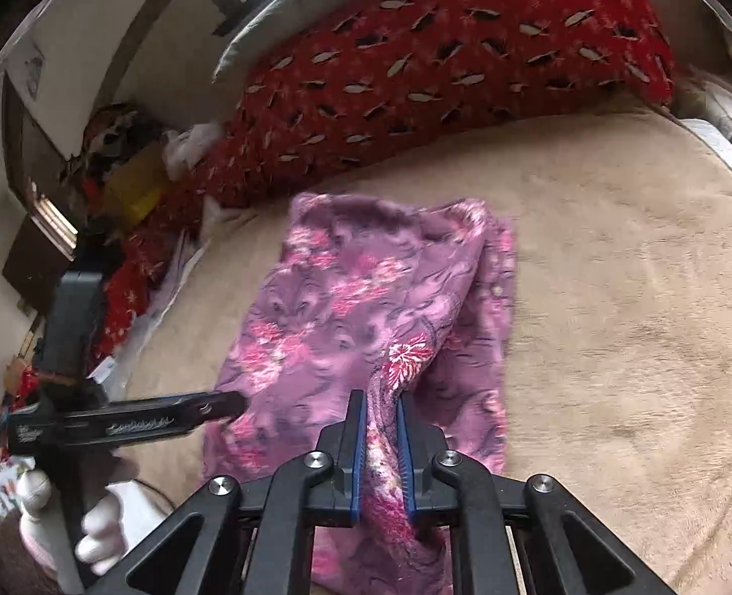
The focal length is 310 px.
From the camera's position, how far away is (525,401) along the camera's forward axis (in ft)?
0.478

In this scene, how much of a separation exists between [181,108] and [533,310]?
3.259 feet

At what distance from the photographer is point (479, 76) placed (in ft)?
1.151

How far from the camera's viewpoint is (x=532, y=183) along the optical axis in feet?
0.814

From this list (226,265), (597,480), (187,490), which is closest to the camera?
(597,480)

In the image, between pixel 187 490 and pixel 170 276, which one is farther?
pixel 170 276

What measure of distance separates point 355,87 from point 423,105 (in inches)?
4.51

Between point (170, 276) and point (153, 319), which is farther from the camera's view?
point (170, 276)

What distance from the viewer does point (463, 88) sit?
37.5 cm

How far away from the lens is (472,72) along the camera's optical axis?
1.148ft

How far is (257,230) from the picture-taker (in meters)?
0.534

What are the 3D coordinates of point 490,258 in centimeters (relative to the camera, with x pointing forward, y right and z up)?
(19.8, 8.4, 2.7)

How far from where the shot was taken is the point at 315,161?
0.562 metres

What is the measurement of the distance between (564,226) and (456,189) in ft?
0.431

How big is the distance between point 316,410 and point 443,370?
0.246 ft

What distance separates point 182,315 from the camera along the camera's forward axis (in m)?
0.492

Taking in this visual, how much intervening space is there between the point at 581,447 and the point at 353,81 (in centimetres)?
53.7

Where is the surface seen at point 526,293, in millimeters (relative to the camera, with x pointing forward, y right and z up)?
(186, 106, 4)

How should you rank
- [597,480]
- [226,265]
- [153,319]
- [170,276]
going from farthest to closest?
[170,276] > [153,319] > [226,265] > [597,480]

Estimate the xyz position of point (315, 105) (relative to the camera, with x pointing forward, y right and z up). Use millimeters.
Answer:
(463, -91, 338)

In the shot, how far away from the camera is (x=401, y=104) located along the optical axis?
1.406 ft

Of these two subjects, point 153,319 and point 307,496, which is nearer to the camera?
point 307,496

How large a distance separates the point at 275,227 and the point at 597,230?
44.8 centimetres
